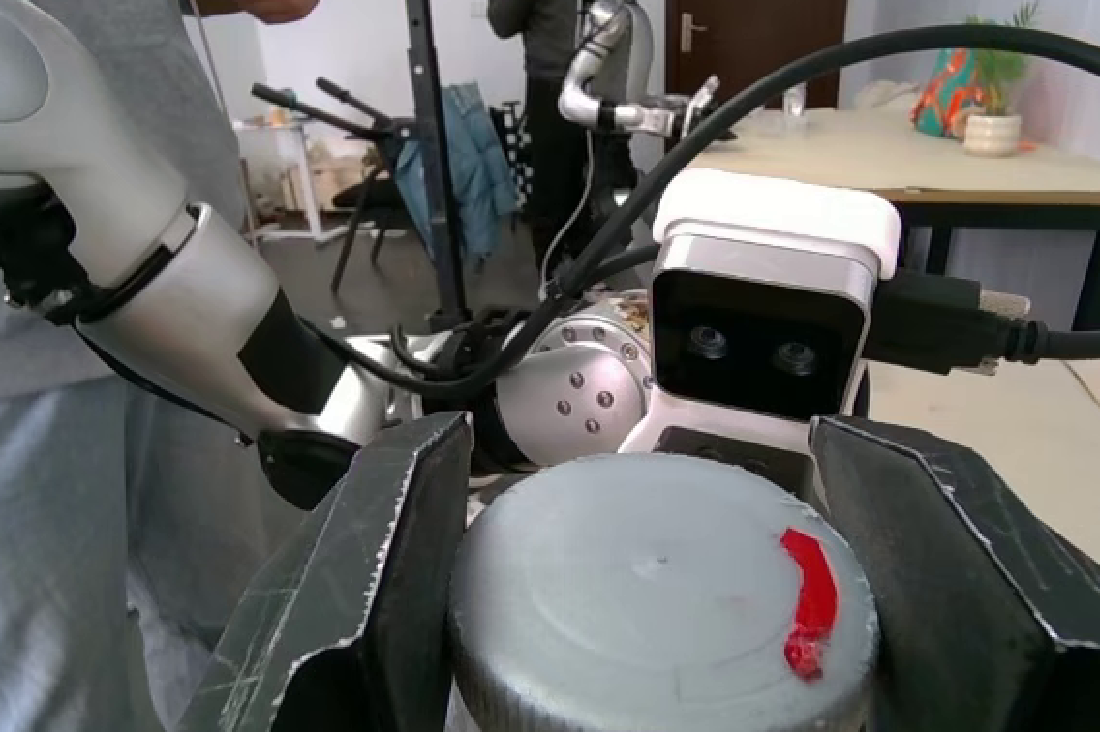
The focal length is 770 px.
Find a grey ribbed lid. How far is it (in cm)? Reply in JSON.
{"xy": [653, 620], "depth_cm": 7.5}
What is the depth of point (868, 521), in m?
0.085
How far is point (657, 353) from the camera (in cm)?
16.3
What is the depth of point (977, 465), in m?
0.075
